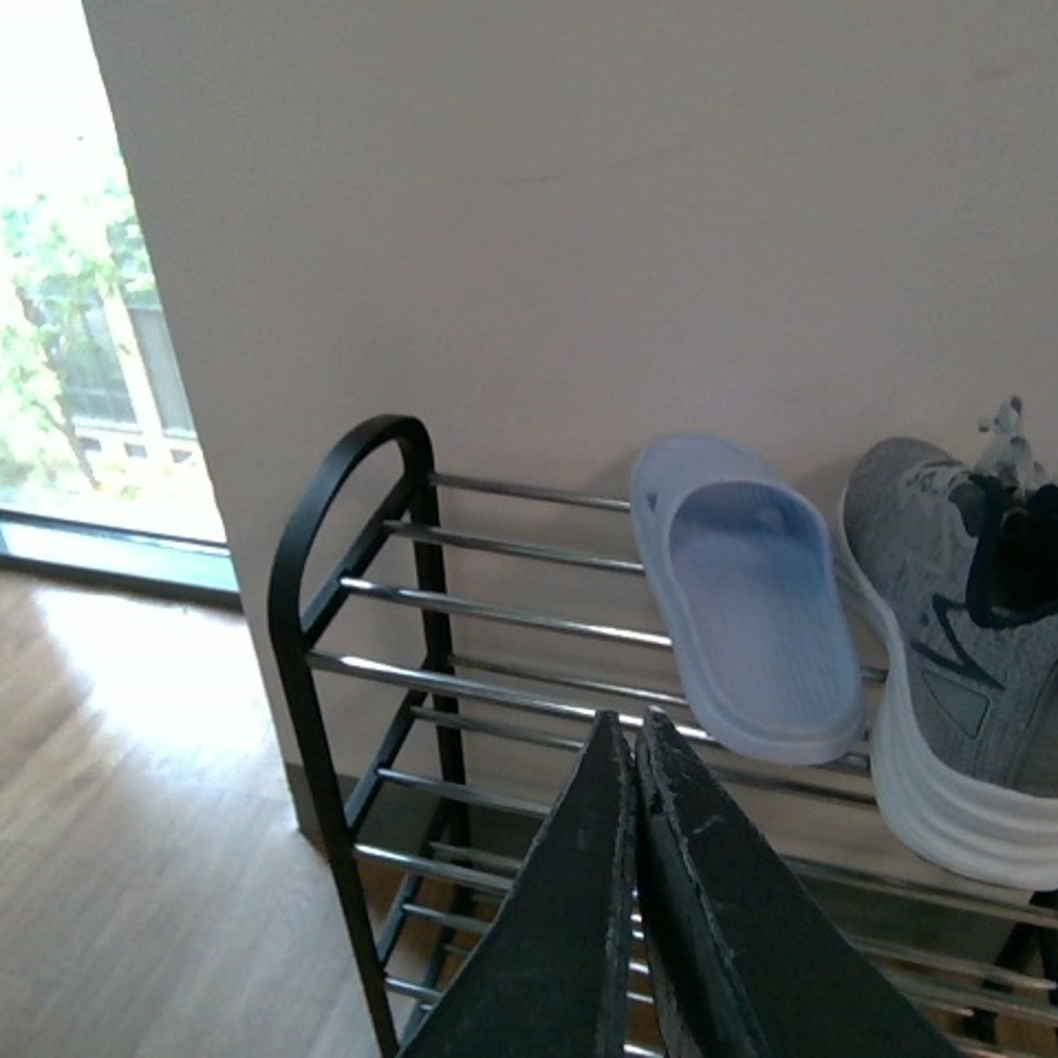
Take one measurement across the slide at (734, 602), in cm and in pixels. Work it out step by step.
Actual size ≈ 8.6 cm
Edge pixels: (661, 619), (835, 580)
Size in pixels = √((835 − 661)² + (619 − 580)²) = 178 px
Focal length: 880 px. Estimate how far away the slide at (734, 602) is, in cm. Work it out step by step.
Depth = focal length × actual size / size in pixels = 880 × 8.6 / 178 = 42.5 cm
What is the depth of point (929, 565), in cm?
35.2
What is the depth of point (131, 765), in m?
1.064
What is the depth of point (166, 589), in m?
1.348
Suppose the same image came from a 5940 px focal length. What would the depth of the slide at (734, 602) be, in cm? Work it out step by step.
Depth = focal length × actual size / size in pixels = 5940 × 8.6 / 178 = 287.0 cm
